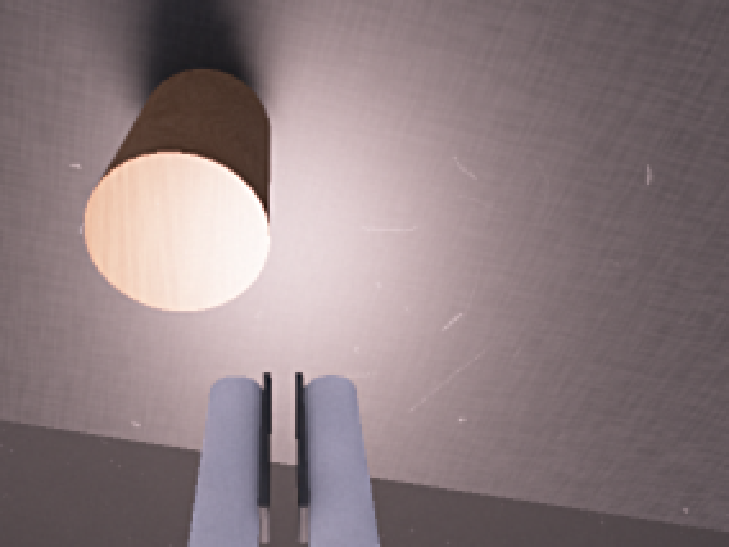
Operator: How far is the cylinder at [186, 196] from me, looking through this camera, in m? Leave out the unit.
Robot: 0.170
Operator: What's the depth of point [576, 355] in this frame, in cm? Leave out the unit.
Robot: 34.8
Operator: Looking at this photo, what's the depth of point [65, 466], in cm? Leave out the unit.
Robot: 157.2
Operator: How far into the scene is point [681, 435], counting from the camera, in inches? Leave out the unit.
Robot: 15.5
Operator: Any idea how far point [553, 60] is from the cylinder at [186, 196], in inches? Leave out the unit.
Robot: 6.5
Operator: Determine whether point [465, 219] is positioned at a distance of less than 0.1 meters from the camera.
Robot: no
